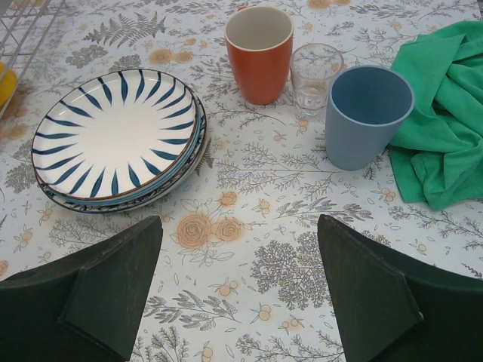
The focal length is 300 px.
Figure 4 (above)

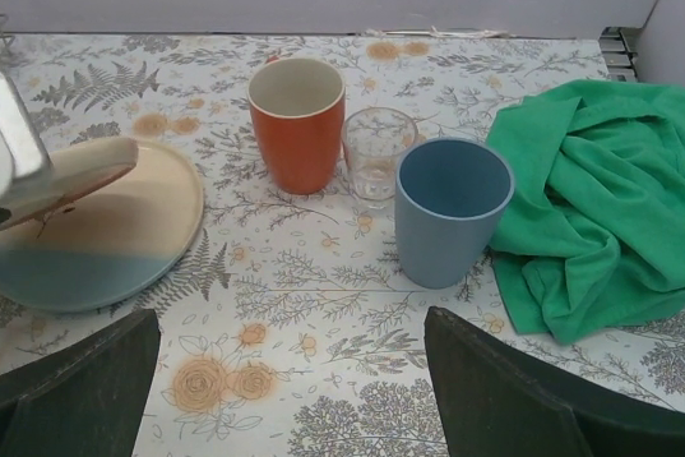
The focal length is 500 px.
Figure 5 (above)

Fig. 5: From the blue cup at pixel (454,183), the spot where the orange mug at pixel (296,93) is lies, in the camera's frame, 12 centimeters to the left, 9 centimeters up and 7 centimeters forward.
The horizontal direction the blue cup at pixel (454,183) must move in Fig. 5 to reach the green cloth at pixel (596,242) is right.
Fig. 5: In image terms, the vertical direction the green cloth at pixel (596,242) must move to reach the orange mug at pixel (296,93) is up.
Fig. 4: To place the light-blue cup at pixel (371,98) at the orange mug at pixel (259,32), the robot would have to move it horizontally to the left in the image.
